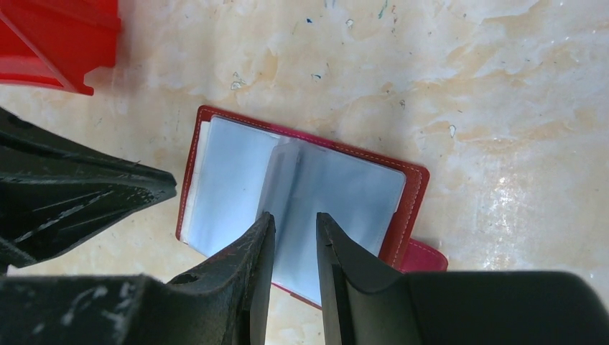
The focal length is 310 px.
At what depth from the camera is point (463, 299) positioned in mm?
32

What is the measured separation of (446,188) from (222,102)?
154 mm

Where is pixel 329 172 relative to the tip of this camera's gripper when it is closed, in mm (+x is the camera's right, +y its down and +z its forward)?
(19, -21, 38)

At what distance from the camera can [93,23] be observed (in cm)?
22.0

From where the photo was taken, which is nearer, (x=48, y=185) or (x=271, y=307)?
(x=48, y=185)

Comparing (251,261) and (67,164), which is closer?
(251,261)

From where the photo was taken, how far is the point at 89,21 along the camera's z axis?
216 mm

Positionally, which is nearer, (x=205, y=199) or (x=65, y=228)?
(x=65, y=228)

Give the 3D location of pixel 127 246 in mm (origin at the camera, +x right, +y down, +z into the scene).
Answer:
(-152, 62, 264)

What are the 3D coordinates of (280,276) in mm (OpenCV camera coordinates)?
(-16, 68, 207)

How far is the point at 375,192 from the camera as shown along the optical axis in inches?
6.99

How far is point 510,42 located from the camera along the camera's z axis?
153mm

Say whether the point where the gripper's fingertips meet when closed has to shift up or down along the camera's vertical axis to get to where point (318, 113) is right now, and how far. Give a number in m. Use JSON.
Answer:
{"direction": "up", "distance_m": 0.058}

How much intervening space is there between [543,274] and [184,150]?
0.761ft

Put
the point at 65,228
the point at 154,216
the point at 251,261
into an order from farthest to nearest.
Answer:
the point at 154,216, the point at 65,228, the point at 251,261

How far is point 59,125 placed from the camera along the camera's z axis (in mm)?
282

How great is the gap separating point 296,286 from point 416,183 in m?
0.10

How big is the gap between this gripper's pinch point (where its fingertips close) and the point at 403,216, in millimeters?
66

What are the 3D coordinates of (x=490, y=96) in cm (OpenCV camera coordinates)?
(9.6, -4.0, 15.9)

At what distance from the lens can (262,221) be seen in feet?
0.42

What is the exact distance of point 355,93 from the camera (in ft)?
0.60

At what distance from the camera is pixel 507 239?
6.35 inches

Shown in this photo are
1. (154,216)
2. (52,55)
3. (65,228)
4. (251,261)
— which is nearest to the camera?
(251,261)

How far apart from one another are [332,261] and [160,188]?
138 millimetres

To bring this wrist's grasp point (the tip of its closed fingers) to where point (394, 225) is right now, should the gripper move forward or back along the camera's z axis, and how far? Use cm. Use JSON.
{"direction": "forward", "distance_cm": 2.8}

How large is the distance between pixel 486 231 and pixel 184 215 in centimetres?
20.0

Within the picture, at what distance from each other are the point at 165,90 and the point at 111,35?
6.5 cm
